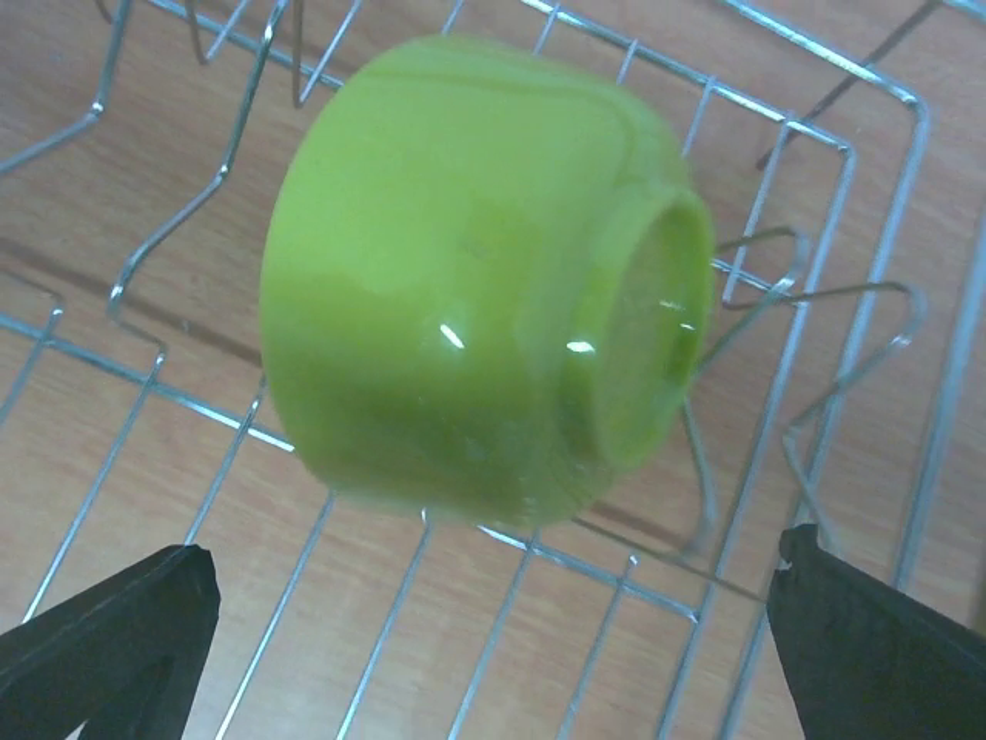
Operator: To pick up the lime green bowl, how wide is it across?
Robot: around 3.6 inches
